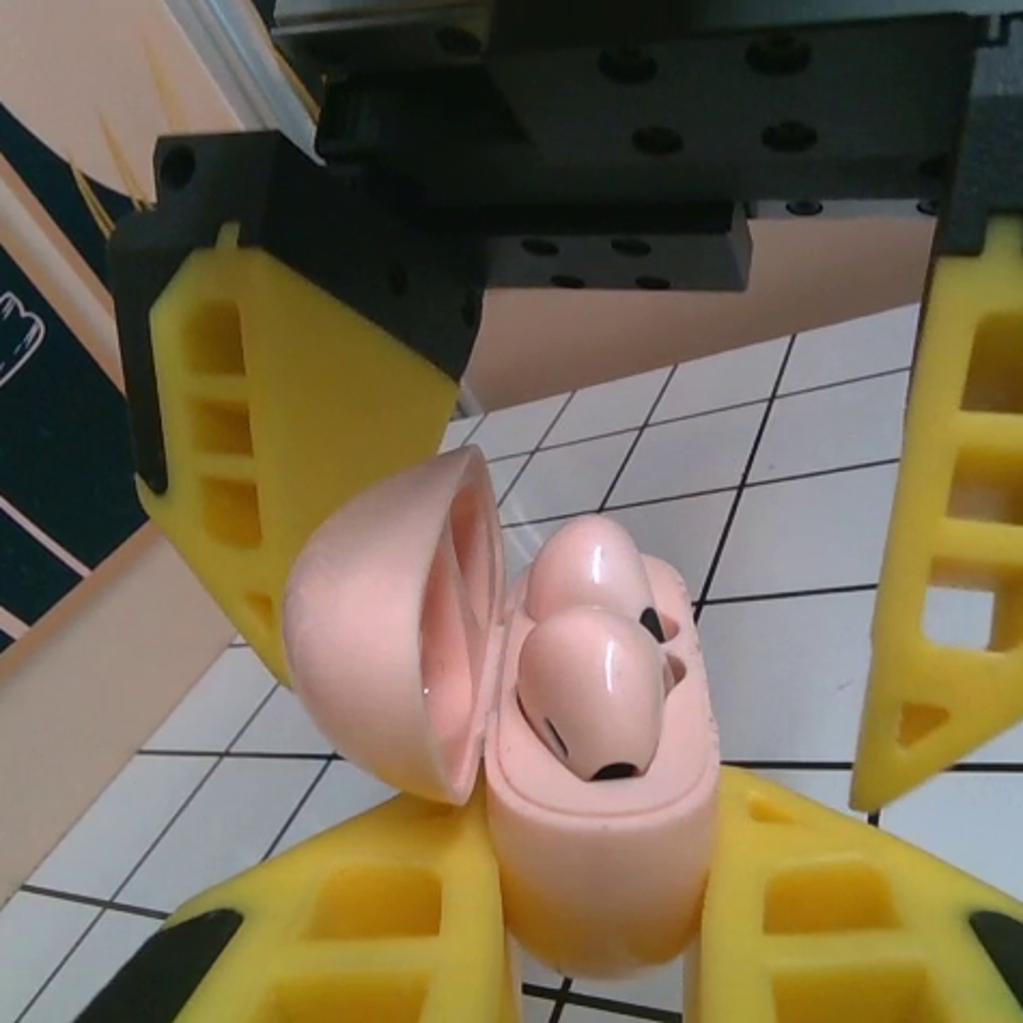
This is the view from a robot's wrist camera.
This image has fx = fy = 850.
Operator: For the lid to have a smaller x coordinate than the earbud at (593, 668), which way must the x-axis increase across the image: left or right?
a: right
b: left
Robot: a
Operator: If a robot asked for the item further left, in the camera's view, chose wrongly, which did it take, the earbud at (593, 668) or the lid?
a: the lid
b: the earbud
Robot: b
